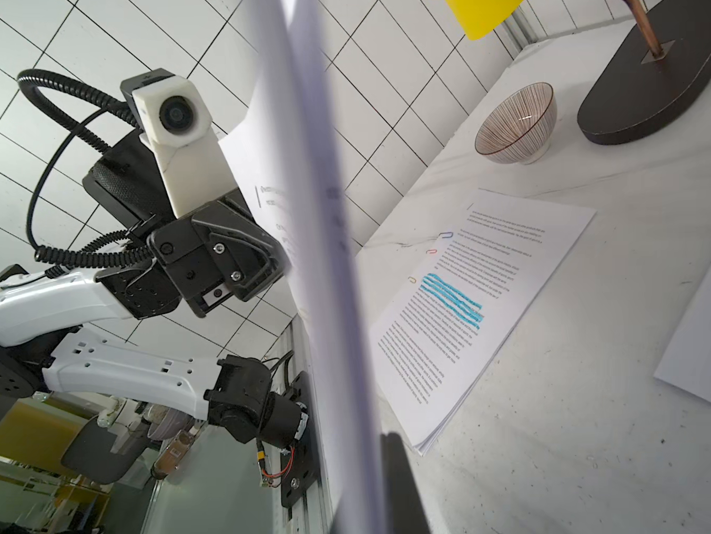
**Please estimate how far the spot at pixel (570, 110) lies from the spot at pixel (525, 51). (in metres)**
around 0.285 m

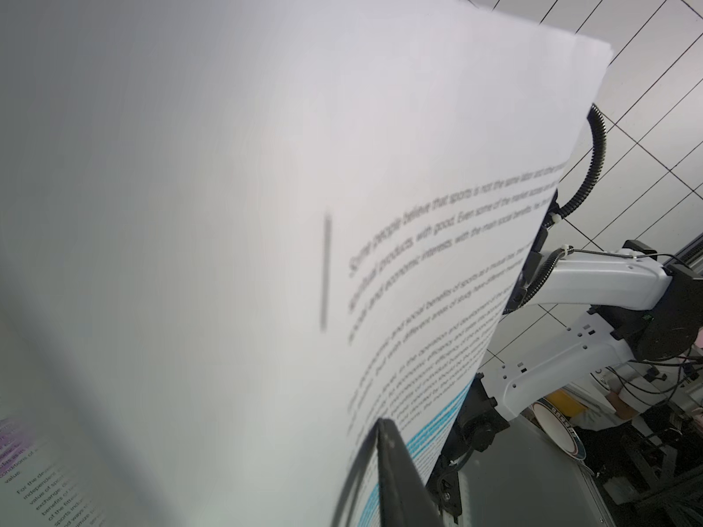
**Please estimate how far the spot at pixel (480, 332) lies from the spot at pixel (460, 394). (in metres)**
around 0.038 m

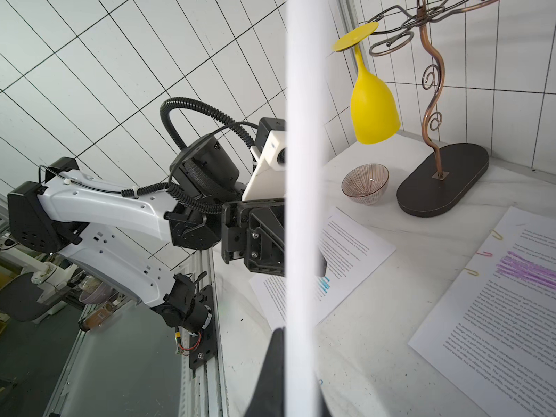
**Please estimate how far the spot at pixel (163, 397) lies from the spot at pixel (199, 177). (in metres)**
around 0.508 m

